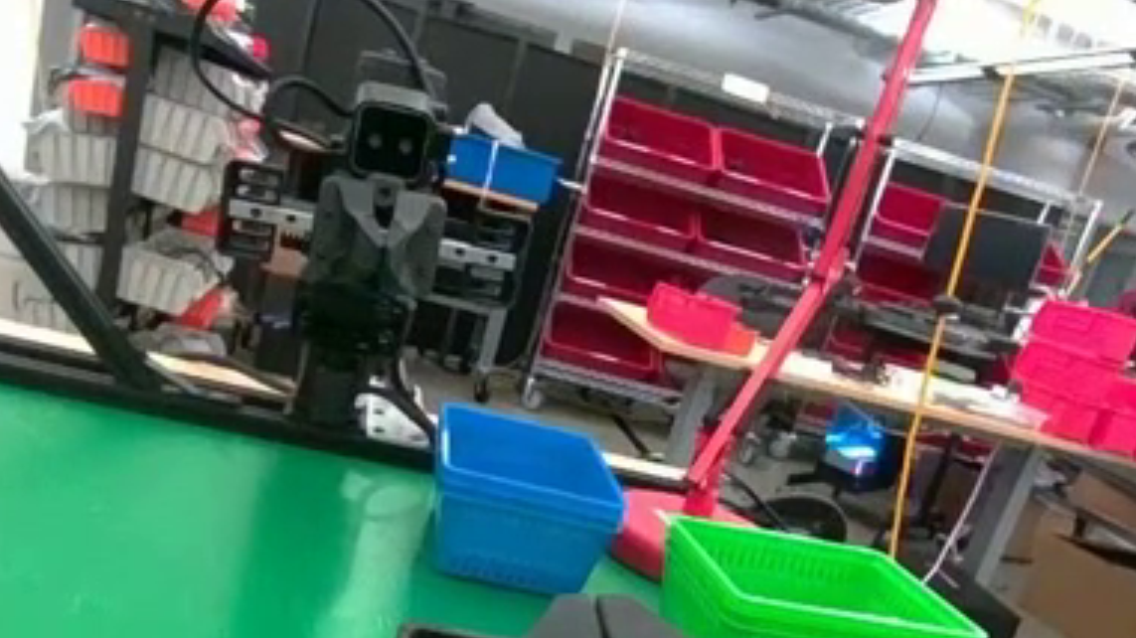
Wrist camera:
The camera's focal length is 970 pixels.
the blue basket @ (529, 511) span across:
109 millimeters
the blue basket @ (529, 511)/the green basket @ (827, 624) farther from lens:
the blue basket
